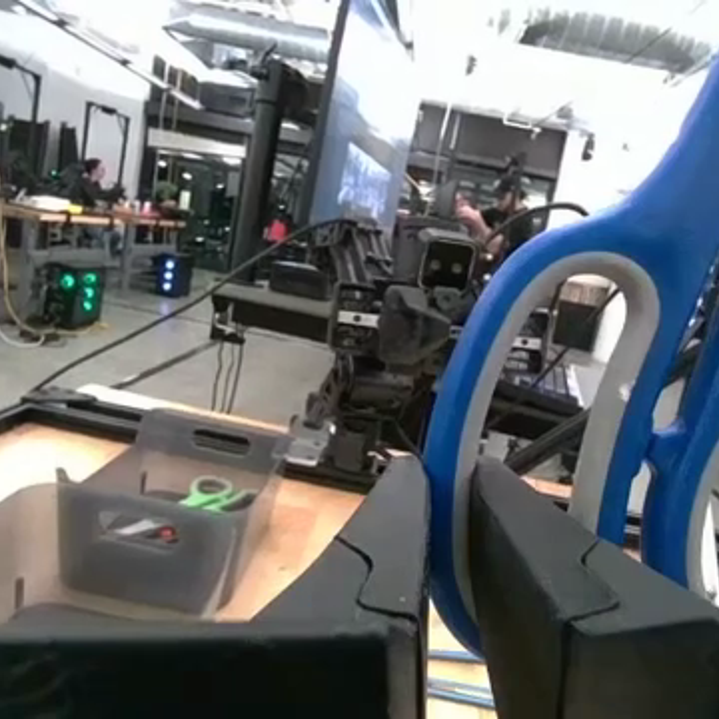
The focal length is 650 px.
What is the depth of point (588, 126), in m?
5.065
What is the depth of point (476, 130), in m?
5.160
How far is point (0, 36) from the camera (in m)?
4.596
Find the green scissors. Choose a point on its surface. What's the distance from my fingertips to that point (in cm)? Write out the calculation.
Where the fingertips would meet: pixel (440, 478), depth ≈ 11.0 cm
Green scissors: pixel (212, 492), depth ≈ 59.7 cm
Forward = object depth - fingertip depth = 59.7 - 11.0 = 48.7 cm
Right of the fingertips ≈ -16.5 cm
Down from the fingertips ≈ 9.8 cm
Straight-line distance = sqrt(forward^2 + right^2 + down^2) = sqrt(48.7^2 + (-16.5)^2 + 9.8^2) = 52.3 cm
